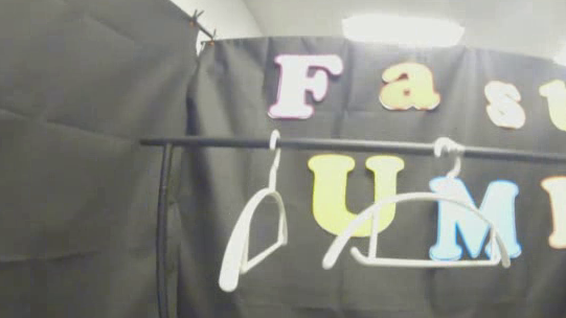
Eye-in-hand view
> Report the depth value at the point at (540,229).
Roughly 72.5 centimeters from the viewpoint.
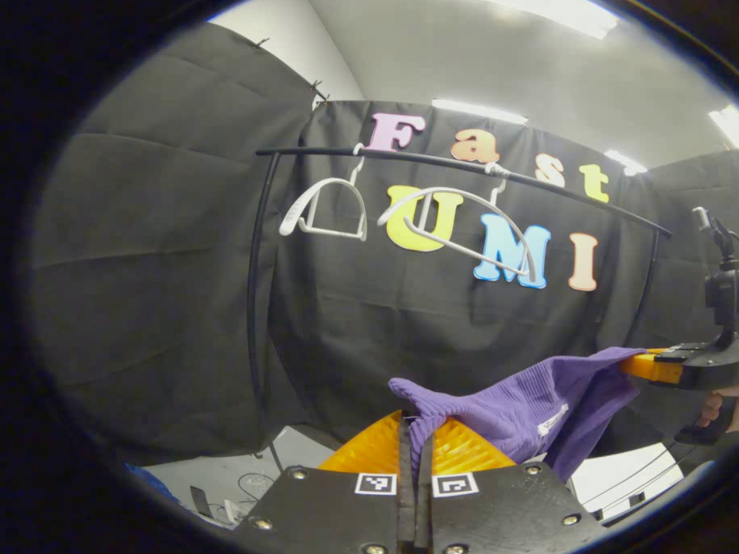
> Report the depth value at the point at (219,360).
Roughly 82.6 centimeters from the viewpoint.
